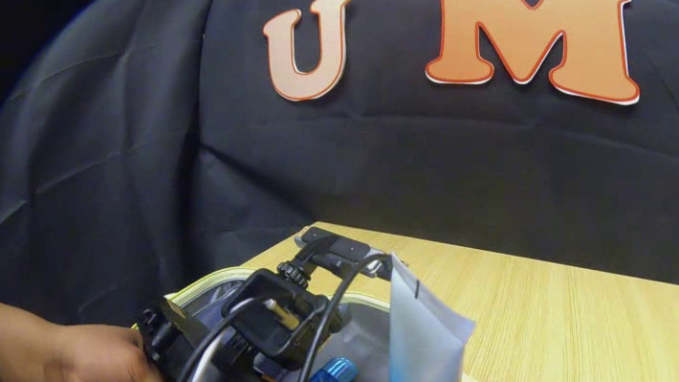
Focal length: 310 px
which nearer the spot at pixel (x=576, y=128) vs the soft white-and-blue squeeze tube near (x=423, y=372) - The soft white-and-blue squeeze tube near (x=423, y=372).
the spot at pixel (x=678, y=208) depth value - 29.7cm.
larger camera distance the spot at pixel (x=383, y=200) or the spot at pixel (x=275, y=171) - The spot at pixel (x=275, y=171).
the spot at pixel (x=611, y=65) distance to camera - 31.6cm.
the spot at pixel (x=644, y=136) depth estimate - 31.7cm.
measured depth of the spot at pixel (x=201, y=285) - 46.8cm.
